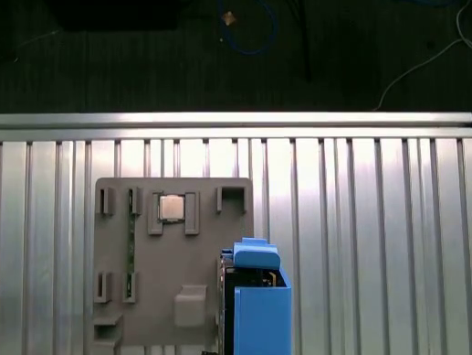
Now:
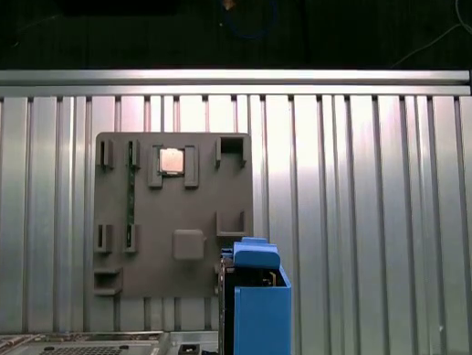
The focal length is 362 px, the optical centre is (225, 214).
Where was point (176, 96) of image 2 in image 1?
[176, 140]
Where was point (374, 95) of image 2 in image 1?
[377, 138]
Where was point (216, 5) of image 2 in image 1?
[217, 19]
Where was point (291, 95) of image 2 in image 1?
[293, 138]
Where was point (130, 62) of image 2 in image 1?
[129, 78]
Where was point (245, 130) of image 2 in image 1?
[246, 174]
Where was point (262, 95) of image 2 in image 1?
[263, 139]
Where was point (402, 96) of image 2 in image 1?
[404, 139]
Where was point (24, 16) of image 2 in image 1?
[23, 31]
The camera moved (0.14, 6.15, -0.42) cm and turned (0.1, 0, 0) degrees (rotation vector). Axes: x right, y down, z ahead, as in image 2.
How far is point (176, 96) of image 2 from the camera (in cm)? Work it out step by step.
Match in image 1: (176, 140)
Lens distortion: small
Without the rotation = (176, 140) rotated by (-0.1, 0, 0) degrees = (176, 141)
Disparity in y = 141 - 96 = 45 px
Pixels from centre = 141 - 214 = -73 px
Depth = (focal length * move down - pixels from centre * move ahead) / disparity = (362 * 6.15 - (-73) * (-0.42)) / 45 = (2226.3 - 30.66) / 45 = 2195.64 / 45 = 48.8 cm
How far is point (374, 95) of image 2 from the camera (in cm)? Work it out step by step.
Match in image 1: (377, 138)
Lens distortion: small
Without the rotation = (377, 138) rotated by (-0.1, 0, 0) degrees = (377, 139)
Disparity in y = 139 - 95 = 44 px
Pixels from centre = 139 - 214 = -75 px
Depth = (focal length * move down - pixels from centre * move ahead) / disparity = (362 * 6.15 - (-75) * (-0.42)) / 44 = (2226.3 - 31.5) / 44 = 2194.8 / 44 = 49.9 cm
